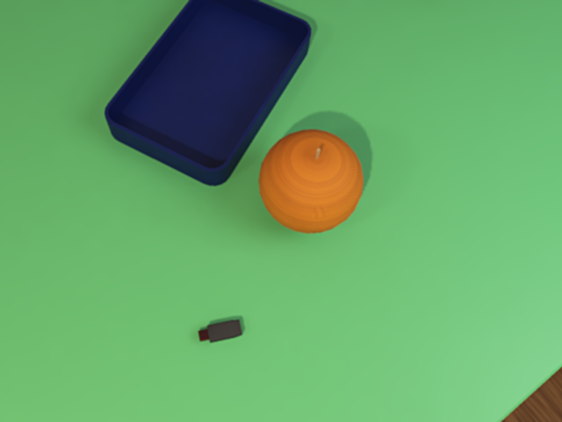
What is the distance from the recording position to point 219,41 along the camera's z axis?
52.8 centimetres

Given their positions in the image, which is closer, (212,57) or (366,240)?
(366,240)

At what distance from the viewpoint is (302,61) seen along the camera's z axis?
0.526 meters

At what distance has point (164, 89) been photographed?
1.645 feet

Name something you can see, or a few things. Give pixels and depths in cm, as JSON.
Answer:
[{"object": "plug", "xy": [220, 331], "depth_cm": 41.0}, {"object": "tray", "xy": [209, 85], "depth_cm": 50.6}]

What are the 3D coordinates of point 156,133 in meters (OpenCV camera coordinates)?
(-0.106, -0.067, 0.482)

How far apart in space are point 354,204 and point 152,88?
0.214 m

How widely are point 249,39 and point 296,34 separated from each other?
44 millimetres

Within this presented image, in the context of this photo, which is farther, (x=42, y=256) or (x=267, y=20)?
(x=267, y=20)

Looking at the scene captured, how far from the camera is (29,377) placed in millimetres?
394

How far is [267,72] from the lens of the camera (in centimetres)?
51.7

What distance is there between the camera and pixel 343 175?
40.3 cm

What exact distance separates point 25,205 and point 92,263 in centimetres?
7.7

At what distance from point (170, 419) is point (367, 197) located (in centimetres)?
23.0

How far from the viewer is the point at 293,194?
40.0 cm

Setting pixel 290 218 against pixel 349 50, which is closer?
pixel 290 218

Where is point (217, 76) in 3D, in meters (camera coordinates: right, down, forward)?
(-0.058, -0.121, 0.511)

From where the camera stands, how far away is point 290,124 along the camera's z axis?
1.635 feet
